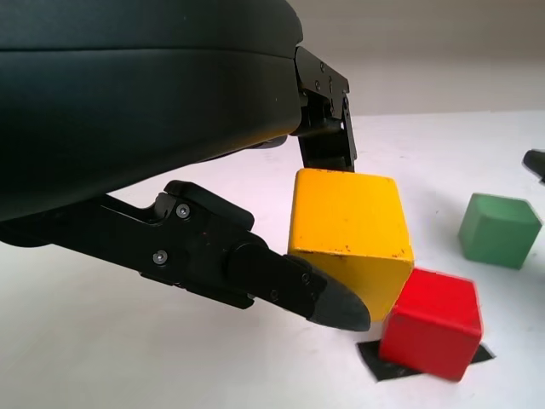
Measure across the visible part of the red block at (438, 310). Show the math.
True size ~ 6.2 cm
Edge pixels: (420, 371), (449, 276)
Size in the image = sqrt((449 - 420)**2 + (371 - 276)**2) = 99 px
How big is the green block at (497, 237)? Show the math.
True size ~ 6.4 cm
Edge pixels: (493, 263), (506, 197)
Size in the image = sqrt((506 - 493)**2 + (263 - 197)**2) = 67 px
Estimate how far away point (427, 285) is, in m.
0.209
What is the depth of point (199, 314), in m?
0.246
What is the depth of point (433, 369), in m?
0.204
